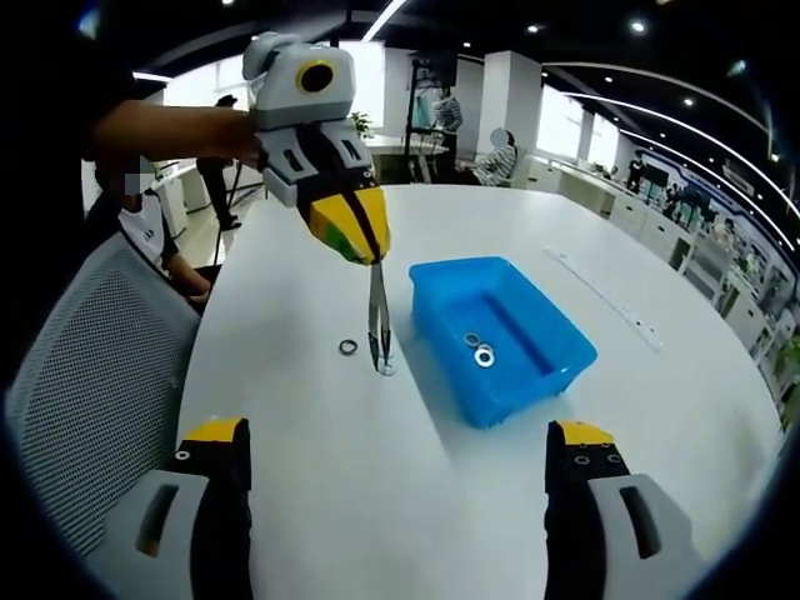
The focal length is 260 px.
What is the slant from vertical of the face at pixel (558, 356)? 9°
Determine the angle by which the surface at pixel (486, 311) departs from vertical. 87°
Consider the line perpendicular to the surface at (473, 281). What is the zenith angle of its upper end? 84°
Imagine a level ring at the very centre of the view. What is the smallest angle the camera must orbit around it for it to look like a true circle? 52°
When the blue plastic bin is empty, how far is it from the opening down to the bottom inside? 5.0 centimetres
